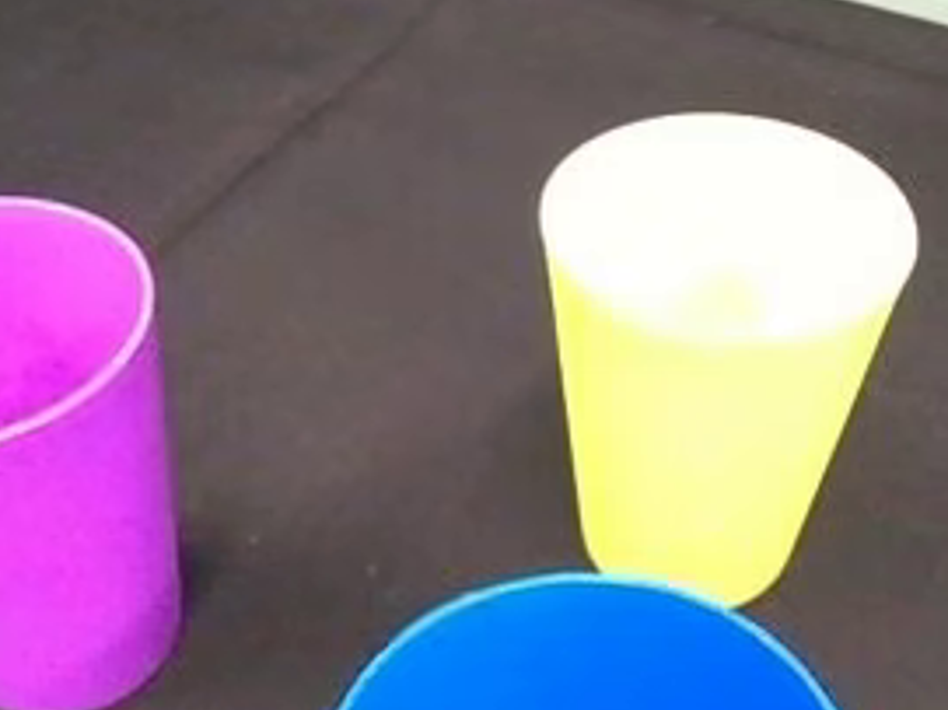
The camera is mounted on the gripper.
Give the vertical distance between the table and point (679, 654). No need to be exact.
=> 7 cm
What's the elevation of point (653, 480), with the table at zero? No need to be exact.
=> 4 cm
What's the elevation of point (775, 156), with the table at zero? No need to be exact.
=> 8 cm
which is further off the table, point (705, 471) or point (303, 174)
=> point (705, 471)
